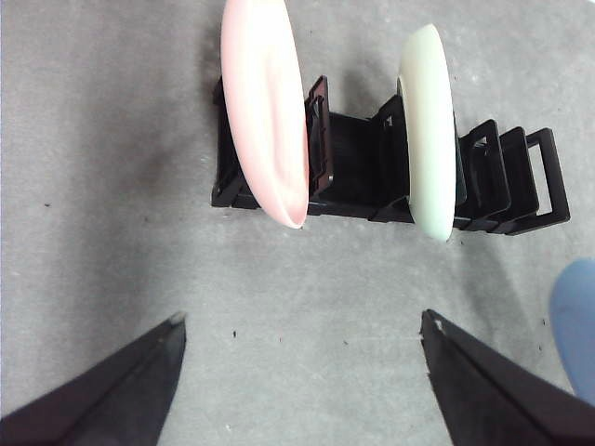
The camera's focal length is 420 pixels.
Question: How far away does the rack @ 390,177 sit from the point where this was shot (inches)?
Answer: 17.4

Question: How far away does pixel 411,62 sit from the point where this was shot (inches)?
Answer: 13.7

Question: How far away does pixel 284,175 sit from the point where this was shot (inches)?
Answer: 13.7

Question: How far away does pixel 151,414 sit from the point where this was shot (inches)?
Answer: 4.0

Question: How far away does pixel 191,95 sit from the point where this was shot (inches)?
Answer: 16.1

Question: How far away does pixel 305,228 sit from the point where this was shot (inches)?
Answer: 16.7

